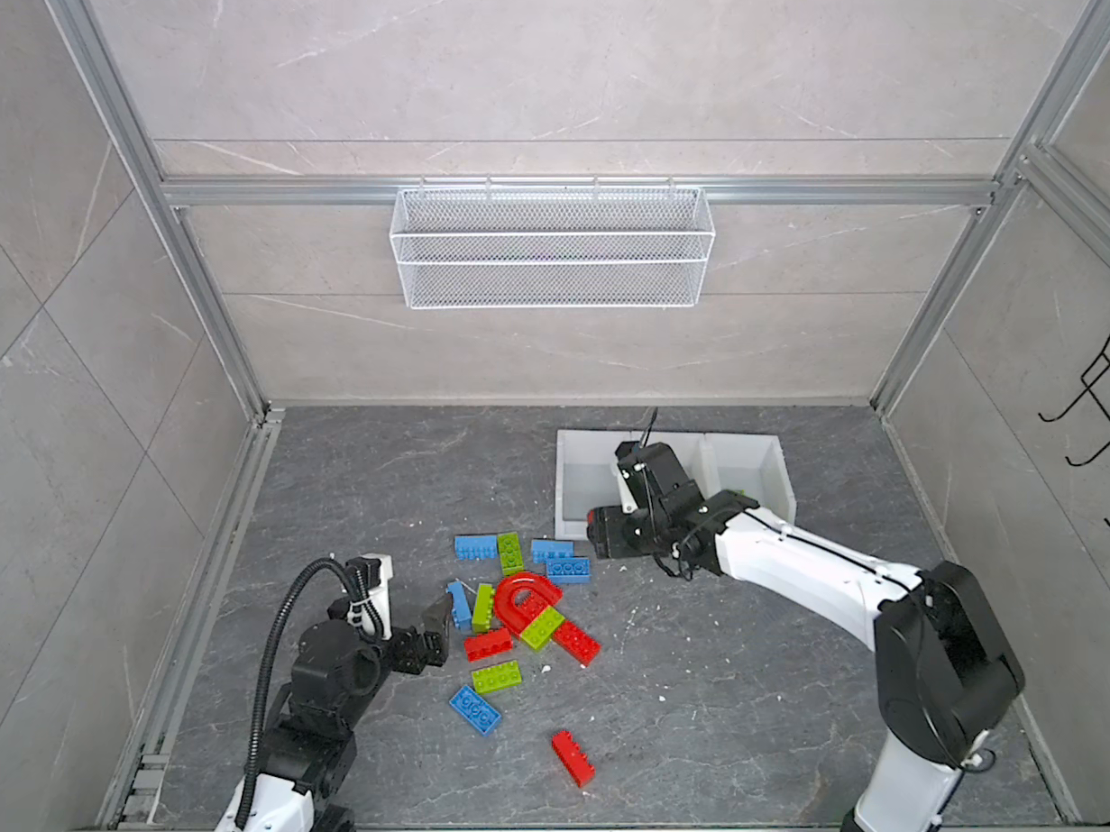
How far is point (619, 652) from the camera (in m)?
0.929
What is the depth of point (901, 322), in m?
1.130
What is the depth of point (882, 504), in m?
1.097
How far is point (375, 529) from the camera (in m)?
1.058
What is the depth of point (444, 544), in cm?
104.1
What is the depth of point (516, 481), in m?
1.121
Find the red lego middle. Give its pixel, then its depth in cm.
(582, 646), 91.5 cm
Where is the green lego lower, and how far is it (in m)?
(511, 671), 0.899 m
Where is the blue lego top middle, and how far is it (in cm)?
(541, 550), 99.6 cm
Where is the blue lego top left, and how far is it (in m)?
(470, 546), 1.006 m
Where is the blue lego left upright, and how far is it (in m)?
(463, 614), 0.932 m
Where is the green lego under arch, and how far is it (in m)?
(543, 628), 0.930 m
